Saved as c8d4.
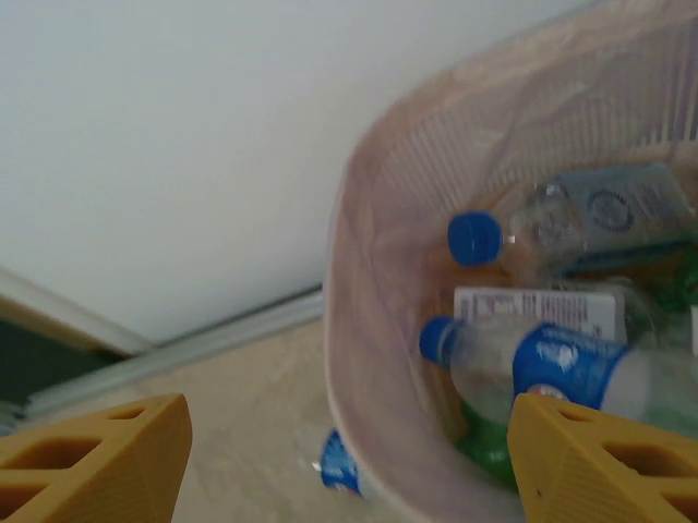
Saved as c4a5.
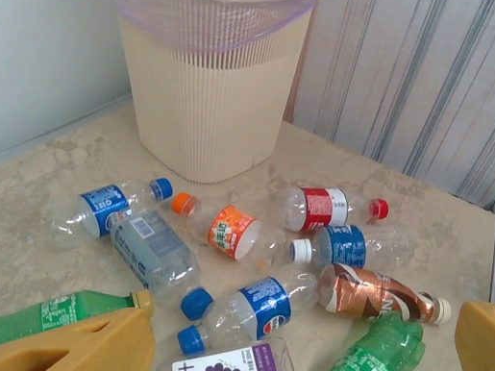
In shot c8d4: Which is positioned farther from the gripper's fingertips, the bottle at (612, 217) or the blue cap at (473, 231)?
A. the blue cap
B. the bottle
B.
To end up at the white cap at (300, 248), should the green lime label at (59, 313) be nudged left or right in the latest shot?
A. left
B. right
B.
